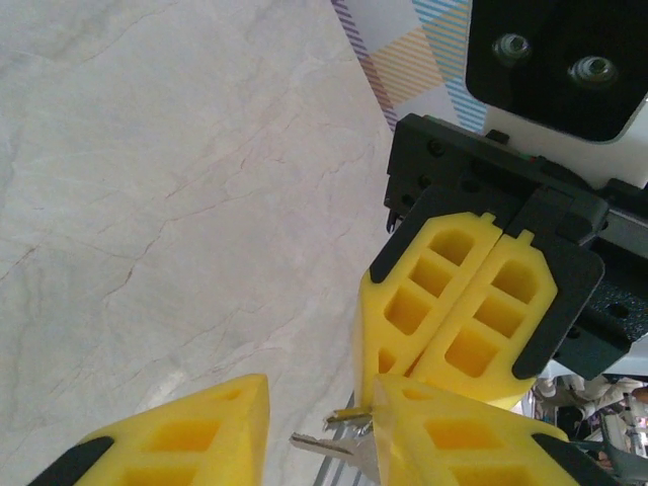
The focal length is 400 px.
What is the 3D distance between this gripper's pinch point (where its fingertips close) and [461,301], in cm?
4.4

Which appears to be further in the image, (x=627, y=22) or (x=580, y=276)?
(x=580, y=276)

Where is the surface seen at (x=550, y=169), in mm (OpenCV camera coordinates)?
(76, -24, 129)

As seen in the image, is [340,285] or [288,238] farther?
[340,285]

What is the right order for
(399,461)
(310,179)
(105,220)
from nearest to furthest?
(399,461) → (105,220) → (310,179)

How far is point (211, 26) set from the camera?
1.129 feet

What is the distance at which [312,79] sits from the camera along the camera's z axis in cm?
45.5

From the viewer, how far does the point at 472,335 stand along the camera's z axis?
0.10 metres

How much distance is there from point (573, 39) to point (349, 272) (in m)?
0.36

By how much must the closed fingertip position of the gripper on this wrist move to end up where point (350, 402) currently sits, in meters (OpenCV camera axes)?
(0.032, 0.123, 0.304)

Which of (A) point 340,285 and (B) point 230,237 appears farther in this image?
(A) point 340,285

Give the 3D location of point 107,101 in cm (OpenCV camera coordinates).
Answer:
(-13.8, -9.3, 25.8)

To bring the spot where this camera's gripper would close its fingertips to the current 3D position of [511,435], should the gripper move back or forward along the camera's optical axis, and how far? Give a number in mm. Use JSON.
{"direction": "back", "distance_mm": 30}

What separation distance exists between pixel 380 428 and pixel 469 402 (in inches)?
0.82

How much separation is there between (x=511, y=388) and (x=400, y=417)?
40 mm

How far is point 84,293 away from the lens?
0.23 meters

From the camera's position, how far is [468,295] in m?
0.11

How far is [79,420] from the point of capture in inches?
8.36

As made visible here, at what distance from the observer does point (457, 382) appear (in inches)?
3.79

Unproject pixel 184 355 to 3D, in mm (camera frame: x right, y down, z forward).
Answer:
(-90, 75, 267)

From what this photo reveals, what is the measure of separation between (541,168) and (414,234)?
0.160ft

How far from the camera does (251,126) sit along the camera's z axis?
0.36 metres

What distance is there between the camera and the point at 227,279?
1.008 ft

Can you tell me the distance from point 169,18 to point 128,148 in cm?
12.3

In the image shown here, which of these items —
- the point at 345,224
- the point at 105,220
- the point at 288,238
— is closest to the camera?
the point at 105,220

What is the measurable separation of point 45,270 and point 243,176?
6.67 inches

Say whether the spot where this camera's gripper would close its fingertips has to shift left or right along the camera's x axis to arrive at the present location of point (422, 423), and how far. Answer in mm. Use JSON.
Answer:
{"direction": "right", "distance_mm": 17}
